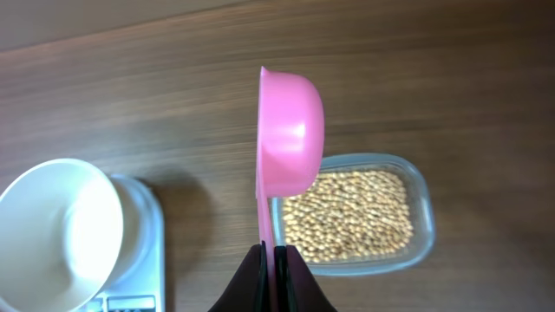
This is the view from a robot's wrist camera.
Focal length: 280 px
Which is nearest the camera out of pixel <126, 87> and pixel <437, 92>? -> pixel <437, 92>
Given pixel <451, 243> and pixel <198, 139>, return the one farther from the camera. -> pixel <198, 139>
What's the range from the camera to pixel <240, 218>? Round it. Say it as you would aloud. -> thirty-eight centimetres
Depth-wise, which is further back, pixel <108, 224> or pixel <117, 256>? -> pixel <108, 224>
